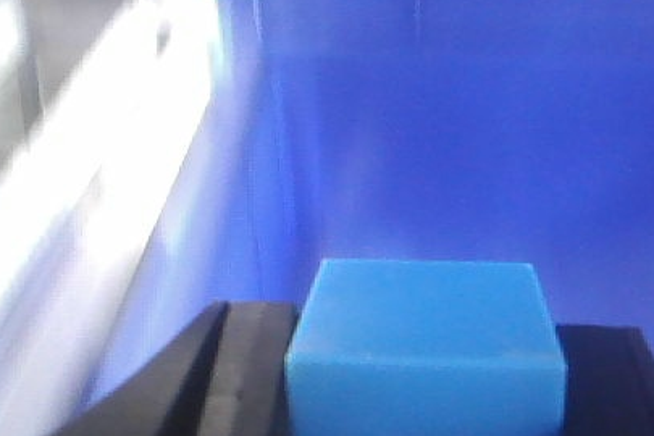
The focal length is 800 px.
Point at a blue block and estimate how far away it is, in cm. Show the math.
Position in the image: (427, 365)
Opposite edges: (292, 424), (558, 426)
Apparent span = √((558 - 292)² + (426 - 424)²) = 266 px
Physical span ≈ 3.2 cm
Depth = focal length · physical span / apparent span = 800 · 3.2 / 266 = 9.6 cm
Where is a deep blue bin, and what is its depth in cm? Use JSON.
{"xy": [591, 65], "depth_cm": 49.2}
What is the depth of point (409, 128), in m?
0.514
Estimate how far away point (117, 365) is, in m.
0.248
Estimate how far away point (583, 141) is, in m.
0.523
